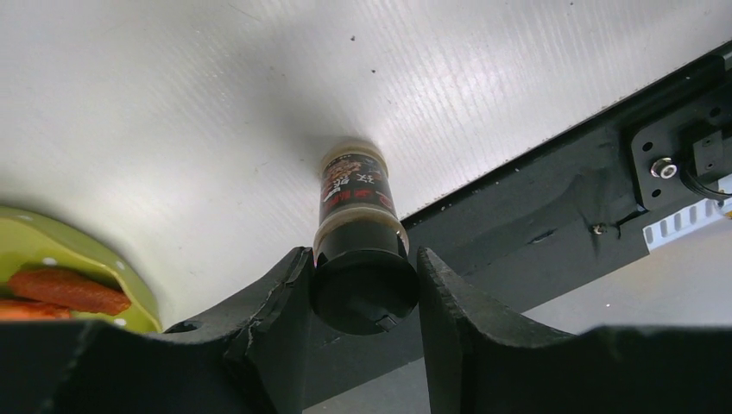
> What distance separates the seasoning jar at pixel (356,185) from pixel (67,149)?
About 6.5 in, straight-line.
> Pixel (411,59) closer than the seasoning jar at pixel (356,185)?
no
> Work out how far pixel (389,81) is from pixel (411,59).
They're about 0.6 in apart.
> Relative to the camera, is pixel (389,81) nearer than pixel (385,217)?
no
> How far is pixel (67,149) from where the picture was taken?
That's 8.0 in.
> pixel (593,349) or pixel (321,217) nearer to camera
I'd say pixel (593,349).
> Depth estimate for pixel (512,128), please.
8.7 in from the camera.
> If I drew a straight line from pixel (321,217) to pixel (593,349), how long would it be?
5.2 in
